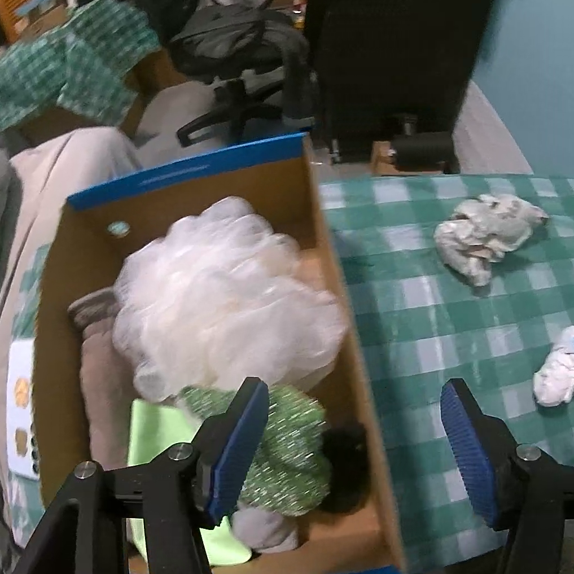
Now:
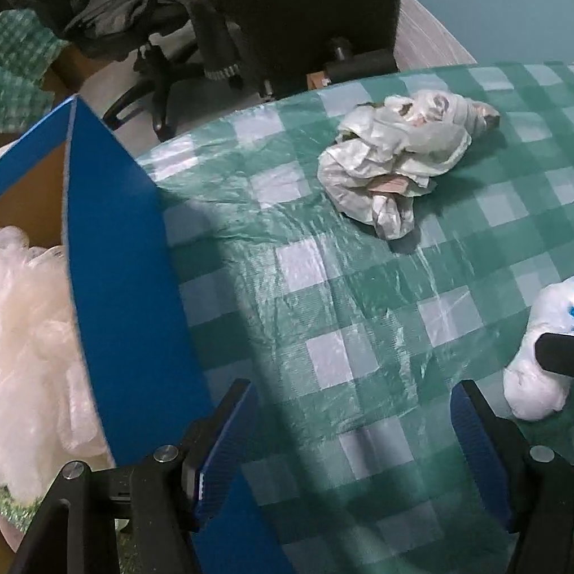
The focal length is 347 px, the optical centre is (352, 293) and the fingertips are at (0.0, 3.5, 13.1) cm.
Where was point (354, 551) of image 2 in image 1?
[425, 496]
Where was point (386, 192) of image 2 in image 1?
[478, 256]
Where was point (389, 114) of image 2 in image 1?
[486, 207]
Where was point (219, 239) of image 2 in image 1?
[361, 264]
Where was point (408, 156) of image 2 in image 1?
[494, 236]
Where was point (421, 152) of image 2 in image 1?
[502, 235]
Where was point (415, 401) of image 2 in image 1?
[479, 389]
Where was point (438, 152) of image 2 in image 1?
[511, 237]
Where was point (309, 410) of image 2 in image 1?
[411, 386]
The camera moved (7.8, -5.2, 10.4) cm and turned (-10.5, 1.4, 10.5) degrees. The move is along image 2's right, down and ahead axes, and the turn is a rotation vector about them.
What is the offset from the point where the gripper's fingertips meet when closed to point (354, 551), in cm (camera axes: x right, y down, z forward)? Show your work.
In image 1: (425, 496)
Lens distortion: too large to triangulate
Depth ≈ 17.0 cm
Right of the camera ≈ 0.1 cm
Down from the camera ≈ 15.8 cm
Offset = (right, down, depth) - fingertips = (0.1, 15.8, 17.0) - (0.0, 3.5, 13.1) = (0.1, 12.3, 3.9) cm
Between the fingers? no
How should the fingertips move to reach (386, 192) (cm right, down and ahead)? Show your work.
In image 1: (478, 256)
Lens distortion: too large to triangulate
Depth ≈ 19.5 cm
Right of the camera ≈ 2.0 cm
Down from the camera ≈ -5.9 cm
Offset = (right, down, depth) - fingertips = (2.0, -5.9, 19.5) - (0.0, 3.5, 13.1) = (2.0, -9.4, 6.4) cm
Between the fingers? no
